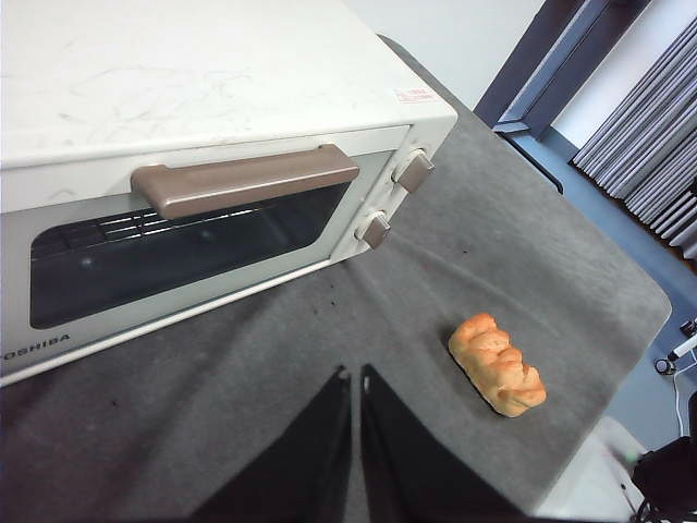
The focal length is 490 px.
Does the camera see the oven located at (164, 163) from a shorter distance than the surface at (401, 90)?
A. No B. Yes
B. Yes
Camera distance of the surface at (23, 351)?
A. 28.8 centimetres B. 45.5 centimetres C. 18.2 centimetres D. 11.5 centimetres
A. 28.8 centimetres
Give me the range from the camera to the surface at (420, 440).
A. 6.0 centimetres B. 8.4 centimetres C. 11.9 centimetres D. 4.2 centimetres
B. 8.4 centimetres
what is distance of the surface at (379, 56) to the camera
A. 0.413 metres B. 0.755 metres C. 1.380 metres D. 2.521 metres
A. 0.413 metres
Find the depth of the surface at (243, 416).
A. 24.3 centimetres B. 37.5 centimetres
B. 37.5 centimetres
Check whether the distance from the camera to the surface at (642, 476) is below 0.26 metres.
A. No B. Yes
A. No
